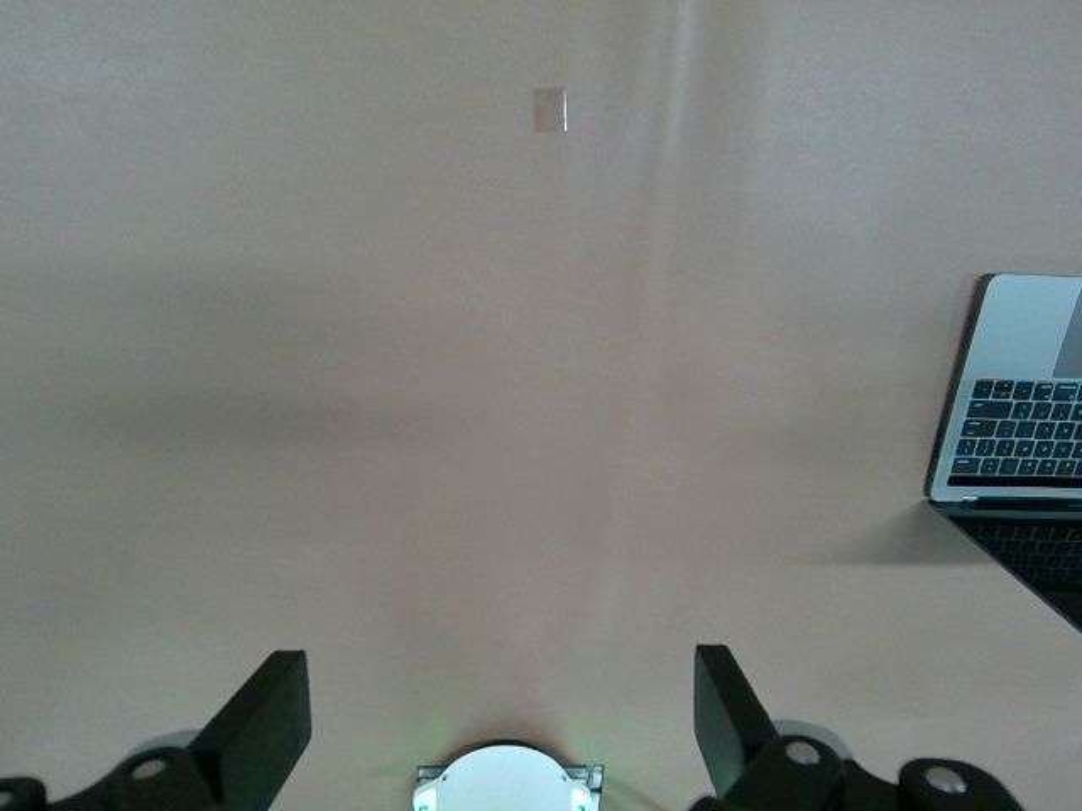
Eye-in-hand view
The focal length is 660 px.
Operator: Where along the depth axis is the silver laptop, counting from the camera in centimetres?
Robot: About 60.1 cm
